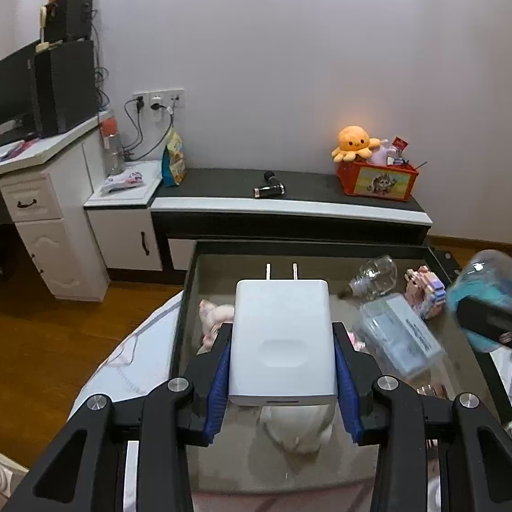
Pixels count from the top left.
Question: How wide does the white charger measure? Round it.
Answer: 4 cm

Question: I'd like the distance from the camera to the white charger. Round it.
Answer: 10 cm

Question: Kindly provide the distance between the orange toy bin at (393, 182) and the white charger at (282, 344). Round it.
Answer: 123 cm

